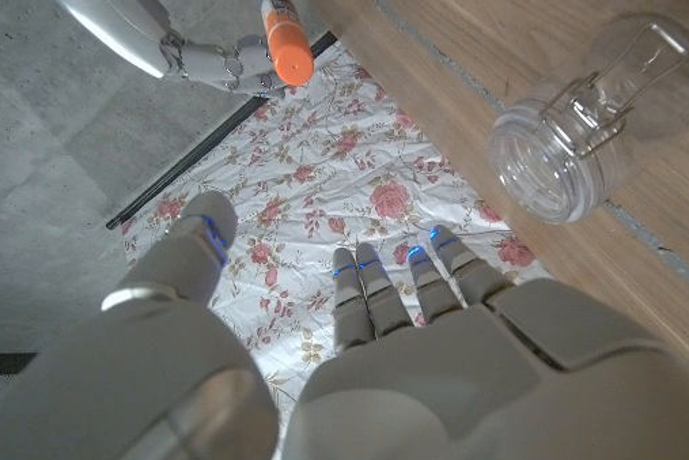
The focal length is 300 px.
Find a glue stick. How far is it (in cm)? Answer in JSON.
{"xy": [284, 42], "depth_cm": 19.5}
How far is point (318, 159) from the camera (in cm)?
74.5
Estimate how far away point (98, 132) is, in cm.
80.2
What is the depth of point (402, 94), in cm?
62.1
